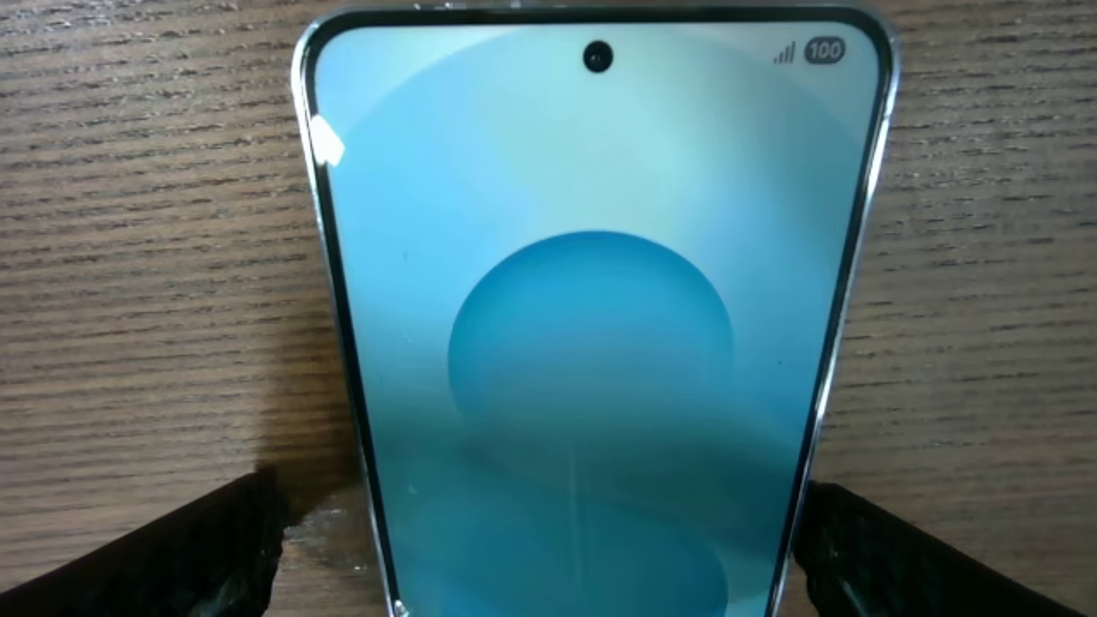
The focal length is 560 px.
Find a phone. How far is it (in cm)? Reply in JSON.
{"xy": [595, 168], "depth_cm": 6.8}
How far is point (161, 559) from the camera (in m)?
0.069
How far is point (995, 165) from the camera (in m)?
0.080
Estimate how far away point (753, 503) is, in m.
0.089
